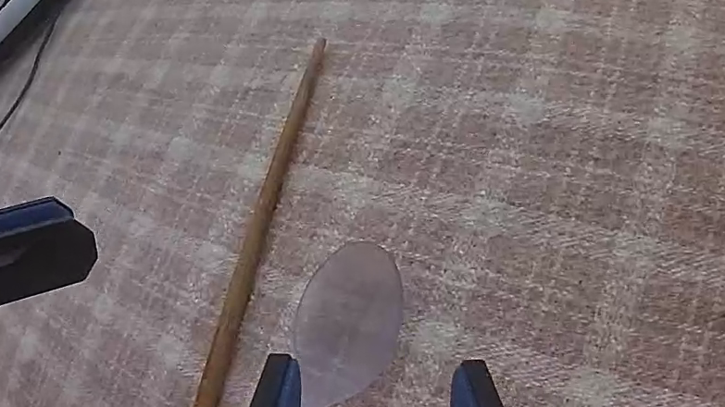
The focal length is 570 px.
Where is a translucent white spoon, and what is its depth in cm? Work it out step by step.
Pixel: (347, 323)
Edge pixels: (347, 243), (347, 399)
Size in the image = 399 − 243 = 156 px
Real size ≈ 5.1 cm
Depth = focal length × real size / size in the image = 570 × 5.1 / 156 = 18.6 cm
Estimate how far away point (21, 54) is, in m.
0.395
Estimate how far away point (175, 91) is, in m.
0.269
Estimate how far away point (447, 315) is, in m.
0.166
